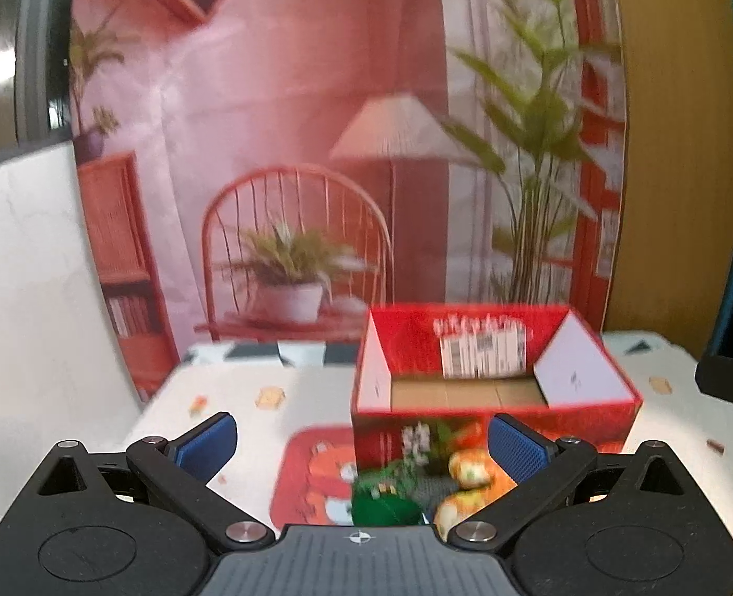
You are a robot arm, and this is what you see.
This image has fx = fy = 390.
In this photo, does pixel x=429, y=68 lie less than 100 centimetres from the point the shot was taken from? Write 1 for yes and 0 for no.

1

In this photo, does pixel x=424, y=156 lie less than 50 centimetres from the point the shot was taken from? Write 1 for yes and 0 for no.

0

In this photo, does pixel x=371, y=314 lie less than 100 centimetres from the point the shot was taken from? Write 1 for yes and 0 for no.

1

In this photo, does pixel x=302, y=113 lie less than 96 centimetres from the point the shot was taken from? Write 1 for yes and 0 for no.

1

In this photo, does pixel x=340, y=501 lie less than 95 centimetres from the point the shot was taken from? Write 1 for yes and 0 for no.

1

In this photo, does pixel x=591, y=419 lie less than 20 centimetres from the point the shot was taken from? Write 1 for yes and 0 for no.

0

